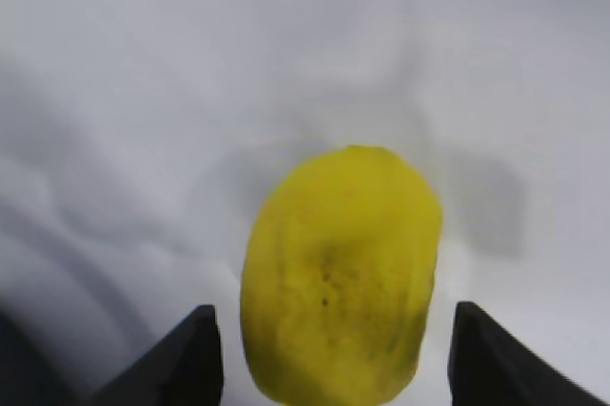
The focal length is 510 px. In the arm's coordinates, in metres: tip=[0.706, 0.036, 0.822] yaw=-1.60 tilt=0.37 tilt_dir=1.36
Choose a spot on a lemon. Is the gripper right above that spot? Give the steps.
Lemon: at (339, 283)
Going straight down, the gripper lands at: (331, 338)
Offset right in the picture ≈ 0.006 m
Offset up in the picture ≈ 0.021 m
Picture right, in the arm's axes = (cos(yaw), sin(yaw)) = (cos(-1.60), sin(-1.60)) = (-0.029, -1.000)
Picture up, in the arm's axes = (-sin(yaw), cos(yaw)) = (1.000, -0.029)
Move = offset right * picture right + offset up * picture up = 0.006 * (-0.029, -1.000) + 0.021 * (1.000, -0.029) = (0.021, -0.007) m
New position = tip + move = (0.706, 0.036) + (0.021, -0.007) = (0.727, 0.029) m
Length of the move = sqrt(0.021^2 + (-0.007)^2) = 0.022 m
Lined up (within 0.02 m)? 0.022 >= 0.02, so no
